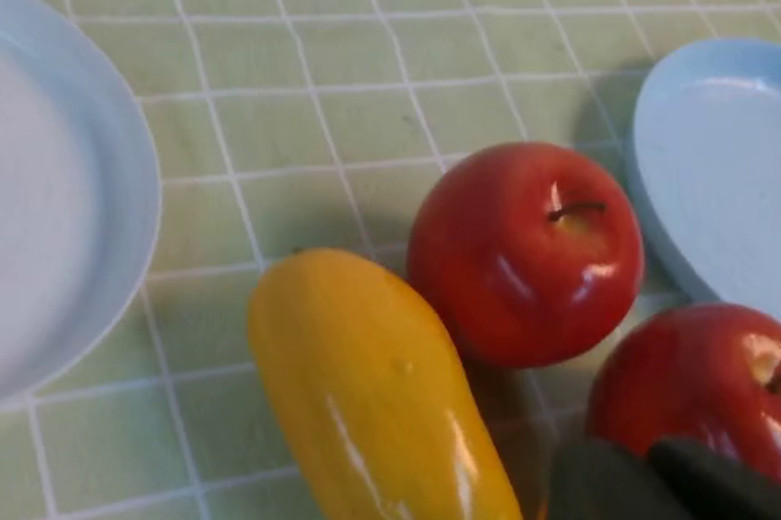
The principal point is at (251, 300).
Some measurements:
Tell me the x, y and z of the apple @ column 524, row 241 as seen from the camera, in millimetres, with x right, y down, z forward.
(90, -20, 331)

